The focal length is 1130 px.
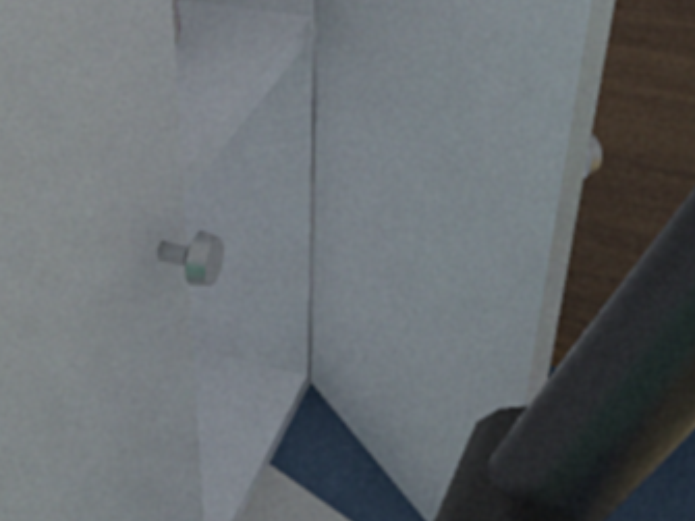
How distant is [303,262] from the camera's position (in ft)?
2.867

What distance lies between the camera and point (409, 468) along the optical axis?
832mm

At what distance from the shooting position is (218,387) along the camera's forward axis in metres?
0.923

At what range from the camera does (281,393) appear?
920 mm

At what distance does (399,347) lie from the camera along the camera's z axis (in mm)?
793
